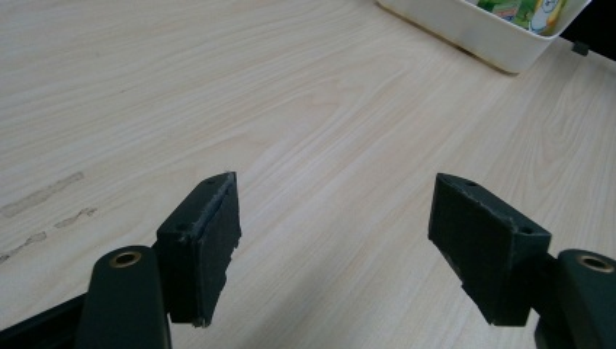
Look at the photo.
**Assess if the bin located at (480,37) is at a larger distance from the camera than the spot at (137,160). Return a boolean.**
True

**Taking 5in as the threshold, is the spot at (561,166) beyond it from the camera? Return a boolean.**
True

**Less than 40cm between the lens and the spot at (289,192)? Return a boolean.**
True

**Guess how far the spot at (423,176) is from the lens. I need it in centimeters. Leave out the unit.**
23.5

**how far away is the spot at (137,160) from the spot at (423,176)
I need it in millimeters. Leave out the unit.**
196

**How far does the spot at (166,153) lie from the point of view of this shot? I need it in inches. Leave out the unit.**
8.0

